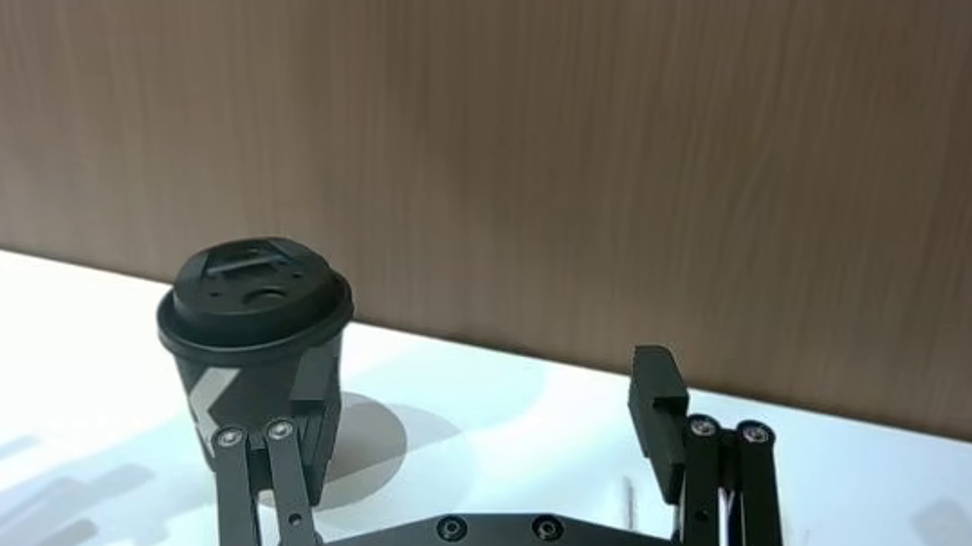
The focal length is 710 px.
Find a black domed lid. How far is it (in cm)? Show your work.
Location: (247, 292)
Edges: (168, 304), (341, 279)
Span in the image = √((341 − 168)² + (304 − 279)²) = 175 px
True span ≈ 7.8 cm
Distance from the camera = focal length × true span / span in the image = 710 × 7.8 / 175 = 31.6 cm
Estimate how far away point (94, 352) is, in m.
0.46
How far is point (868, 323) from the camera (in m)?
0.39
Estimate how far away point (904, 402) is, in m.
0.39
